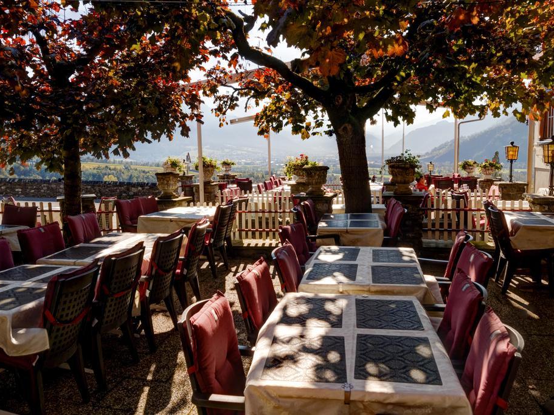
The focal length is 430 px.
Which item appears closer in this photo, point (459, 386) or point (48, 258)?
point (459, 386)

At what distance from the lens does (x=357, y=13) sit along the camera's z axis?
3835mm

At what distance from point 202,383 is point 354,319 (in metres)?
0.91

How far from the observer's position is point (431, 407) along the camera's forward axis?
164cm

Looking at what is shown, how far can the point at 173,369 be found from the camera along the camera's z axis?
3698 millimetres

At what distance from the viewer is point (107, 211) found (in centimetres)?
900

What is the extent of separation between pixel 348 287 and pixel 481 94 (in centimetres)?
591

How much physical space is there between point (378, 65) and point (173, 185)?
462 centimetres

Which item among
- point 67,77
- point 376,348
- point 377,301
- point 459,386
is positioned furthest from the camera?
point 67,77

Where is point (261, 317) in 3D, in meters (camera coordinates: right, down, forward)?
(-0.10, 0.70, 2.74)

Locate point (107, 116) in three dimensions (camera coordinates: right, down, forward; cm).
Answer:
(-229, -123, 590)

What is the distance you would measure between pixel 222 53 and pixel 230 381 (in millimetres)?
6241

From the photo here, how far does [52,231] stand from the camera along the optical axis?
5.00 meters

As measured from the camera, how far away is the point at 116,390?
336 centimetres

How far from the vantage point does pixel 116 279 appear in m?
3.38

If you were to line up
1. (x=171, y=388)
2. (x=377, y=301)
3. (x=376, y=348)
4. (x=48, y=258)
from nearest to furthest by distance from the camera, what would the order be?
(x=376, y=348) < (x=377, y=301) < (x=171, y=388) < (x=48, y=258)

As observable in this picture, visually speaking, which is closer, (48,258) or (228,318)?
(228,318)

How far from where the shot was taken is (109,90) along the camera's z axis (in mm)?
6219

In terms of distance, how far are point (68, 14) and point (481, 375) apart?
782 centimetres

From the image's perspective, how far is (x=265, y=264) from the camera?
3071mm

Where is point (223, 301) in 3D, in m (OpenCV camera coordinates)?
(-0.28, 0.50, 2.29)

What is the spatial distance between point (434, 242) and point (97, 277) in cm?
632
